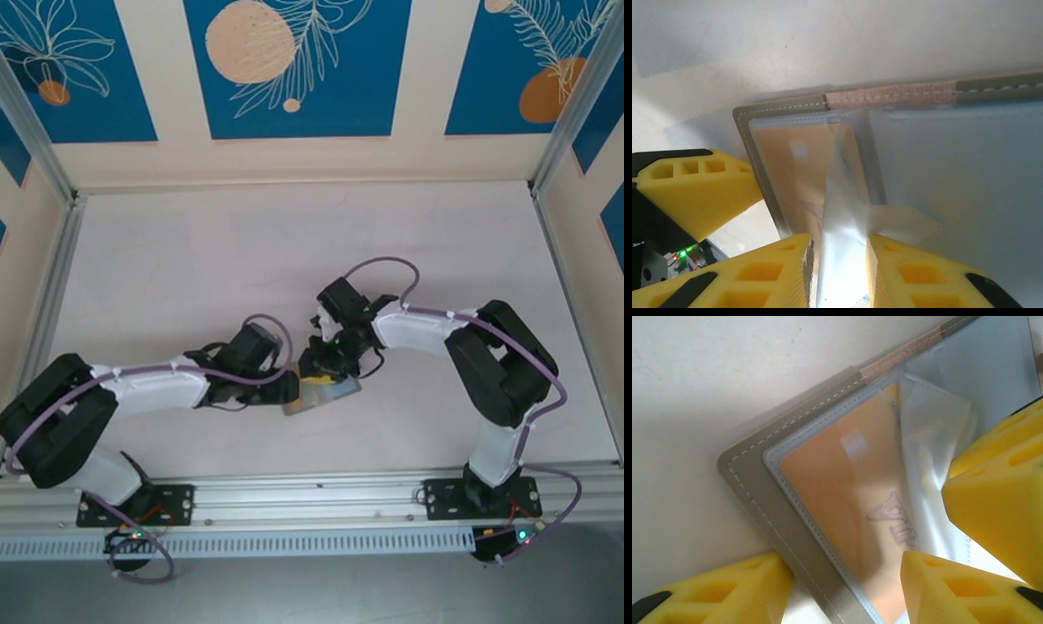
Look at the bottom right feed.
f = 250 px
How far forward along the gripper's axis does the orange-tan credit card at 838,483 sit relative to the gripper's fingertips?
Close to 1.3 centimeters.

